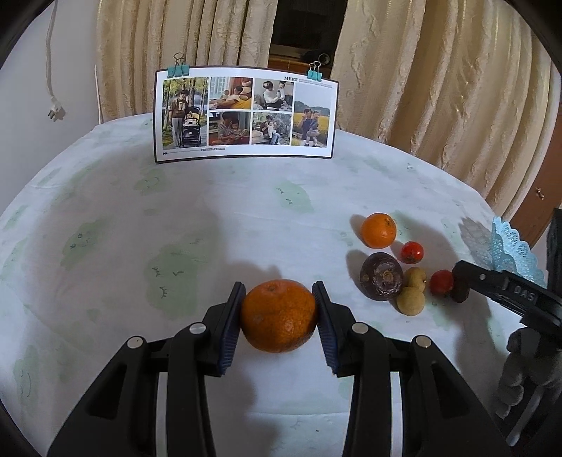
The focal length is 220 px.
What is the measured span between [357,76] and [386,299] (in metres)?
0.656

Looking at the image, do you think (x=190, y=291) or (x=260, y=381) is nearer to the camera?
(x=260, y=381)

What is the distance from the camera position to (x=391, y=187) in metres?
0.331

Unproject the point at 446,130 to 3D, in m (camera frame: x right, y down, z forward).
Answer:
(0.600, -0.363, 0.535)

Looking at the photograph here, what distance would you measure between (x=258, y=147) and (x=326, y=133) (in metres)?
0.121

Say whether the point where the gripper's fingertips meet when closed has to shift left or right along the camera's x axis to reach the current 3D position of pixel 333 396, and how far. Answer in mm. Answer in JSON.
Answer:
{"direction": "right", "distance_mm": 37}

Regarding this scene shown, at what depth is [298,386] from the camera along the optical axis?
113mm

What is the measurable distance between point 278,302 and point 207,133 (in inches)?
10.89

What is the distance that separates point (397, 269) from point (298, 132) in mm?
259

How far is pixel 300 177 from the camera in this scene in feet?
0.968

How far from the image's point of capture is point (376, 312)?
16.1 cm

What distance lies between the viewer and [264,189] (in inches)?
10.23

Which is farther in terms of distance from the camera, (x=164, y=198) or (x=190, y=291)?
(x=164, y=198)

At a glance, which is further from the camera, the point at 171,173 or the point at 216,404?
the point at 171,173

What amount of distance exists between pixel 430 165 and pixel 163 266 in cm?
60.3

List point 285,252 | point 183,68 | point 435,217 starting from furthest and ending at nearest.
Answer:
point 435,217, point 183,68, point 285,252

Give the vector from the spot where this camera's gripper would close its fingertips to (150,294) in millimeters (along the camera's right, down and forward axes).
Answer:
(-99, 13, 10)

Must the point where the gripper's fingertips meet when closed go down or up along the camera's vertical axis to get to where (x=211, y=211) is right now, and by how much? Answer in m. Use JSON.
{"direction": "up", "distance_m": 0.057}

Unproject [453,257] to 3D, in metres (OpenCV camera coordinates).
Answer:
(0.247, 0.036, 0.231)

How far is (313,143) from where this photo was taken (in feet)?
1.119

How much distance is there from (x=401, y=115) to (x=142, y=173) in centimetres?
77.9

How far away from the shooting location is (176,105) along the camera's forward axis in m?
0.244

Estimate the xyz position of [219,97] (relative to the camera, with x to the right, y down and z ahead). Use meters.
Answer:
(-0.085, -0.194, 0.260)

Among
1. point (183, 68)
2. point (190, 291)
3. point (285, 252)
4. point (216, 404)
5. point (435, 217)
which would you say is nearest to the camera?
point (216, 404)

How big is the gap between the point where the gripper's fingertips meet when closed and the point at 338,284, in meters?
0.071

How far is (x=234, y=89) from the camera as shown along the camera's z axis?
0.260 metres

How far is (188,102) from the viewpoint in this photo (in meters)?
0.248
